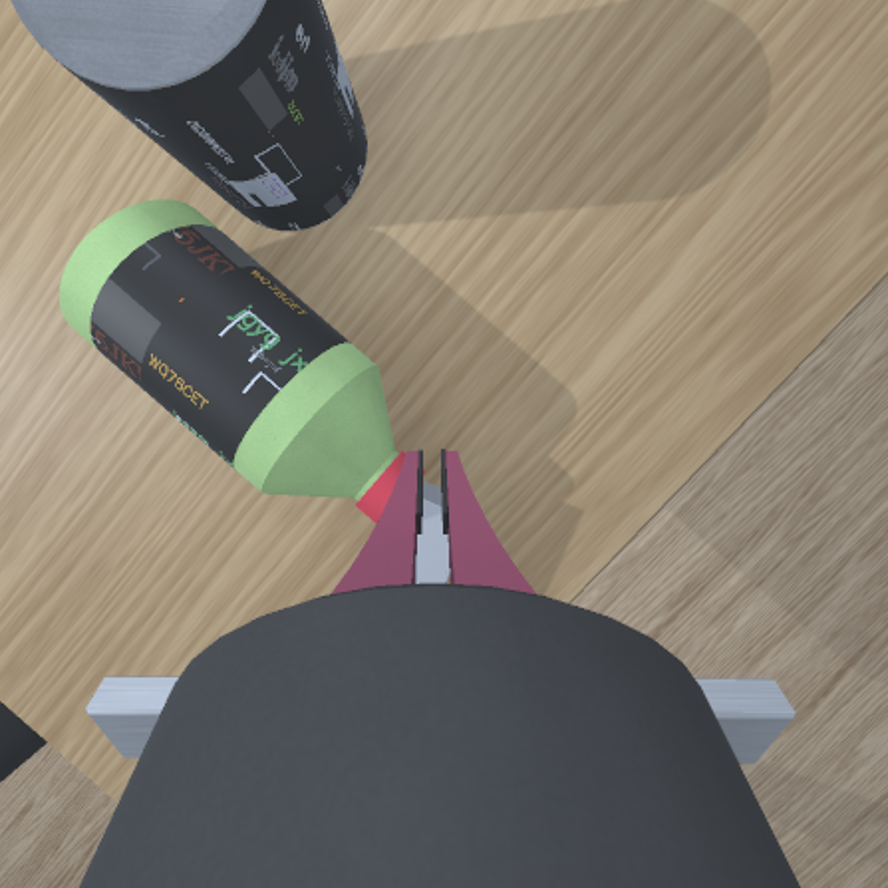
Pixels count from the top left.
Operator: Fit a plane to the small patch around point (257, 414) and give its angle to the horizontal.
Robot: 4°
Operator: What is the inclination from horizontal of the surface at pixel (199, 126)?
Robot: 90°
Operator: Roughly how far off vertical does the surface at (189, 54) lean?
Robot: 45°
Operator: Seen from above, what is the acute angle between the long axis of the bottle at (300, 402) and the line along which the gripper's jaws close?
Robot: 41°
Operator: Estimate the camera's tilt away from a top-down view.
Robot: 7°
